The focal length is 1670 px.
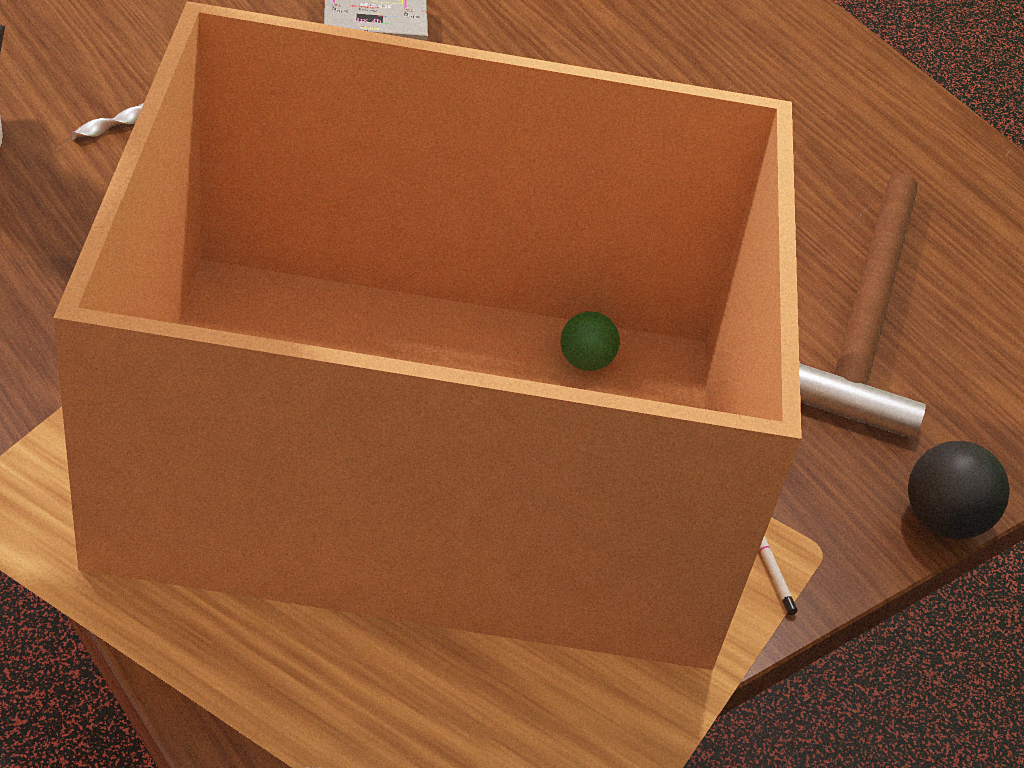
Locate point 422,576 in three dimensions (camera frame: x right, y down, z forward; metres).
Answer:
(-0.054, 0.116, 1.004)

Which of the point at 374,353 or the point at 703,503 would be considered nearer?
the point at 703,503

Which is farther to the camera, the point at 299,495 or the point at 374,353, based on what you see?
the point at 374,353

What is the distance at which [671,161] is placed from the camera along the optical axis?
3.693 feet

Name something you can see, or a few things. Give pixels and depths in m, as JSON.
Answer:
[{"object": "hammer", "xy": [866, 330], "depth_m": 1.241}]

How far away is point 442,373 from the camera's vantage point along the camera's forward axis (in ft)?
2.902

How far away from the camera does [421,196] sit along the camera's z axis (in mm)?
1169

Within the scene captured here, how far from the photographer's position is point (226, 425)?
3.030 feet

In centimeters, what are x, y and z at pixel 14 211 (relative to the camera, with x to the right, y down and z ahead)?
(-37.2, -12.9, 124.9)

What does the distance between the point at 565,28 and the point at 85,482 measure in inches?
28.25

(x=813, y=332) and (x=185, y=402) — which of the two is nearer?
(x=185, y=402)

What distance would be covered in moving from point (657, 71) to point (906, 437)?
0.445m

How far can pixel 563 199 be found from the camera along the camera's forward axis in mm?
1158

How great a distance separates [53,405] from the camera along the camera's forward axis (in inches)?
44.24

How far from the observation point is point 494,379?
2.908ft

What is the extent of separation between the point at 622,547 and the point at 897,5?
2.209 metres

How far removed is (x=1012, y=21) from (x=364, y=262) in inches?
81.80

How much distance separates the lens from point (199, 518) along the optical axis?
3.234 ft
